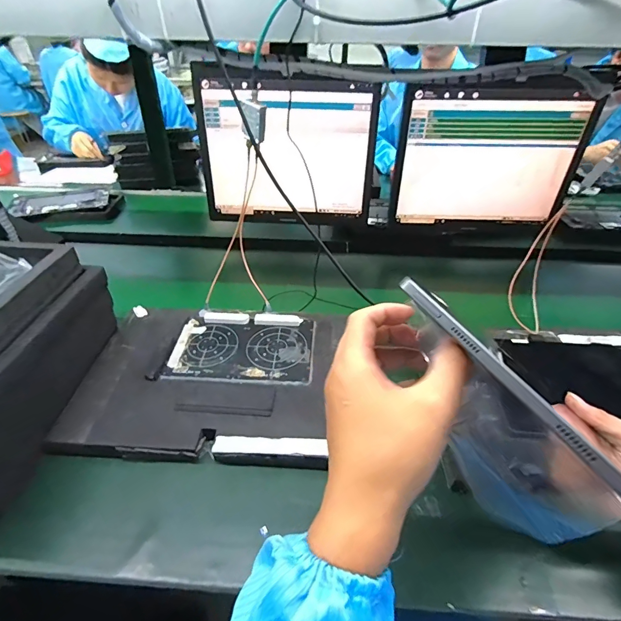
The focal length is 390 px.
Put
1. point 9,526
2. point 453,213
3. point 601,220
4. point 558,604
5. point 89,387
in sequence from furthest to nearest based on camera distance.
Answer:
point 601,220 → point 453,213 → point 89,387 → point 9,526 → point 558,604

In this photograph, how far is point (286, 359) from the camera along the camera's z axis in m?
0.562

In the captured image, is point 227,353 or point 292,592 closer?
point 292,592

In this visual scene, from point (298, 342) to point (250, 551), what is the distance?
0.278m

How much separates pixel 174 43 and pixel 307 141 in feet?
1.380

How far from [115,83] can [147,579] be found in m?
1.490

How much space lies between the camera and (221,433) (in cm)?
47.1

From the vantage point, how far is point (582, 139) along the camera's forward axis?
75.0cm

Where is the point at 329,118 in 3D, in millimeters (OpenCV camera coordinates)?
(39, -394, 794)

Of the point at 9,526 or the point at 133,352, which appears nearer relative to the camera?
the point at 9,526

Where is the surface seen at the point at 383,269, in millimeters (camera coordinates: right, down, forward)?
(166, -92, 883)

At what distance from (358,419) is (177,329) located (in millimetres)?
451

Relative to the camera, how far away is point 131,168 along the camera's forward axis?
46.44 inches

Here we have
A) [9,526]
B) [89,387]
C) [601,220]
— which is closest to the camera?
[9,526]

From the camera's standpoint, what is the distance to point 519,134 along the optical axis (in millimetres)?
755

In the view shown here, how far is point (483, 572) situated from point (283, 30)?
595mm

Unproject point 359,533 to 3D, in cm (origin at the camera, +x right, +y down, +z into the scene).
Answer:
(2.6, 11.8, 20.4)

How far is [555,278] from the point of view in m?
0.892

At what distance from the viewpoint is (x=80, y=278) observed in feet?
1.755

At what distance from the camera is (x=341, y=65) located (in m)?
0.467

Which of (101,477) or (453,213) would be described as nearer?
(101,477)

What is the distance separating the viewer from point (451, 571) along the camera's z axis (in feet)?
1.239

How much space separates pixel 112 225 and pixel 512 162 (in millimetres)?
951
